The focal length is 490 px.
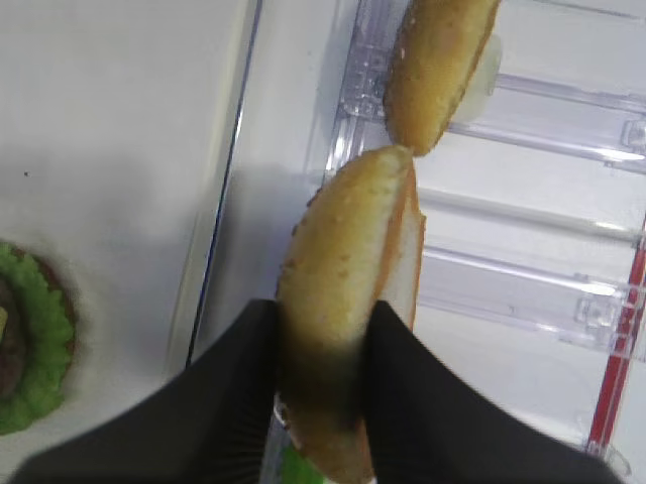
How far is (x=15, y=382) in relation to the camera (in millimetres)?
264

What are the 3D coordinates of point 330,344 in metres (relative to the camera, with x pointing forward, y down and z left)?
(0.108, 0.026, -0.001)

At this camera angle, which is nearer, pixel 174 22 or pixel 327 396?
pixel 327 396

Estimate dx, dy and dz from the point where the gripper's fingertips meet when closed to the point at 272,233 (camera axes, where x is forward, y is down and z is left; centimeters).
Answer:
(15.8, -2.1, 3.0)

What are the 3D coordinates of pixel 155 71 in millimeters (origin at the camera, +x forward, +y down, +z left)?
(278, -87, 95)

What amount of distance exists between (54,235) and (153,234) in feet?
0.198

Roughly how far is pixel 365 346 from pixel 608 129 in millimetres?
215

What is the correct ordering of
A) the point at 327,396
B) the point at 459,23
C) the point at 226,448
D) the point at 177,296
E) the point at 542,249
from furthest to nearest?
the point at 177,296
the point at 542,249
the point at 459,23
the point at 327,396
the point at 226,448

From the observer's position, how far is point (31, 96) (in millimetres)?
286

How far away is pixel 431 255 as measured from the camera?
10.67 inches

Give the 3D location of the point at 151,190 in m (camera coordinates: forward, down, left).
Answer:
(0.283, -0.021, 0.100)

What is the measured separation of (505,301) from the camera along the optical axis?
0.882 feet

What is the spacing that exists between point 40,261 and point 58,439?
0.110m

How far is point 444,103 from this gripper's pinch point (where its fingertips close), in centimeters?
11.3

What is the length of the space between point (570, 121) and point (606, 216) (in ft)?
0.174

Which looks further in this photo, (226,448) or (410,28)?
(410,28)

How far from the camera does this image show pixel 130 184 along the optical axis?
0.284 meters

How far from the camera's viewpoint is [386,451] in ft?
0.299

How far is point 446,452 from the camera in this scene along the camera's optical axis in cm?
5.9

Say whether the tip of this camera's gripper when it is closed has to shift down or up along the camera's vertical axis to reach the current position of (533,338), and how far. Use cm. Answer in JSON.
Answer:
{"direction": "down", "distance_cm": 3.5}

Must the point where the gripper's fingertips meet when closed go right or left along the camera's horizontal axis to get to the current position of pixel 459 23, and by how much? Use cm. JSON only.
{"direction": "right", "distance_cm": 4.7}

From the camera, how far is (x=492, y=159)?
0.866 ft

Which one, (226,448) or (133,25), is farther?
(133,25)

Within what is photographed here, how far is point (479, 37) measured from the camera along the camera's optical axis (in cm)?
17.9

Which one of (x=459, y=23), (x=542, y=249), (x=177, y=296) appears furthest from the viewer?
(x=177, y=296)

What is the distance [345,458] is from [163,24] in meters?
0.249

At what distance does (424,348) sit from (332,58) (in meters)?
0.209
